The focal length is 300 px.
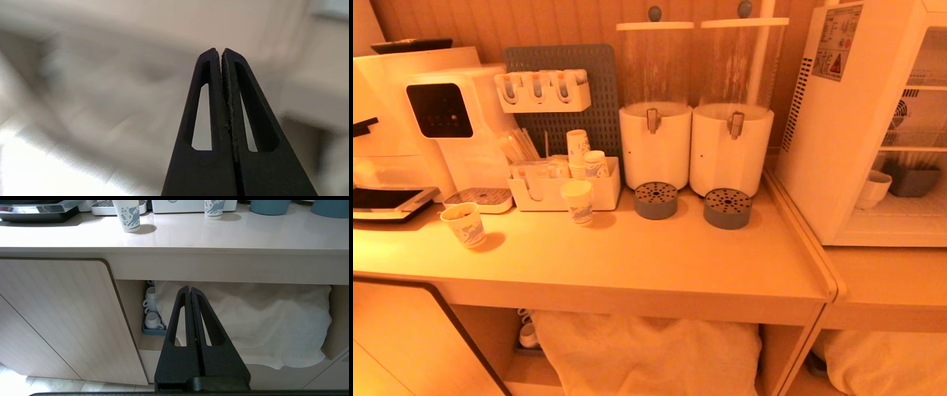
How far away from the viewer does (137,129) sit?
95.7 centimetres

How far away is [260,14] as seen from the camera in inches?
18.86

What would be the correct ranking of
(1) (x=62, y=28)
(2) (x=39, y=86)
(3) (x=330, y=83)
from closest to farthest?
(3) (x=330, y=83), (1) (x=62, y=28), (2) (x=39, y=86)

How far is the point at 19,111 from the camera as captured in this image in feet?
4.184

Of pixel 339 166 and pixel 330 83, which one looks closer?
pixel 330 83

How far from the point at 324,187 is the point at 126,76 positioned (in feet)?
1.963

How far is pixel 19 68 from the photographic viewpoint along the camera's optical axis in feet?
3.340

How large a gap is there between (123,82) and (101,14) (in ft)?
1.192

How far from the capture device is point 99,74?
94.2cm

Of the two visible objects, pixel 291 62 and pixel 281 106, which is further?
pixel 281 106

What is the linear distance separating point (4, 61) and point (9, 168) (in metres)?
0.683

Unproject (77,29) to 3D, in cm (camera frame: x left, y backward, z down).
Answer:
(18.0, -57.1, -12.9)

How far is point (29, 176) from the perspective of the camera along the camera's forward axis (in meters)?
1.408

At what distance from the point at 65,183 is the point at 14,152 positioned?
345 millimetres

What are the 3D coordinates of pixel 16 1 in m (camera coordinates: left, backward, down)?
(0.313, -0.611, -0.193)

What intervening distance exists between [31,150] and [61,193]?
305mm

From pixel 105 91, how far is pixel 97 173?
0.534 m

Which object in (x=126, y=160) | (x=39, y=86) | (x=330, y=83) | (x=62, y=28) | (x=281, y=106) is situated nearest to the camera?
(x=330, y=83)

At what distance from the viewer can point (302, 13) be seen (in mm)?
427

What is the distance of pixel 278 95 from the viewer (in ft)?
1.482

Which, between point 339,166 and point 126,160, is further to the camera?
point 126,160

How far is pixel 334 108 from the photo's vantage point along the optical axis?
411 mm

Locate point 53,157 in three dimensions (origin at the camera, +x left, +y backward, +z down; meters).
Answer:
(0.545, -1.442, 0.267)
